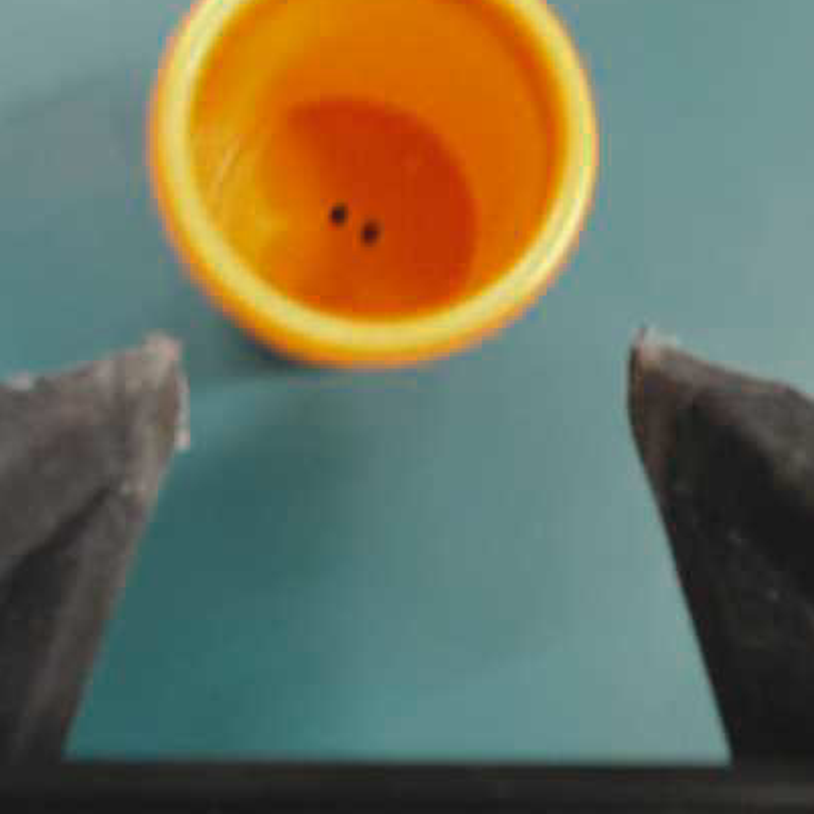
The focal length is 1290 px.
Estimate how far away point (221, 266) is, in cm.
16.1
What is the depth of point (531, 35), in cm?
17.5
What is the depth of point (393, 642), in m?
0.205
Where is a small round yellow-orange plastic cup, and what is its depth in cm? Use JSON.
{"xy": [373, 124], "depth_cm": 21.2}
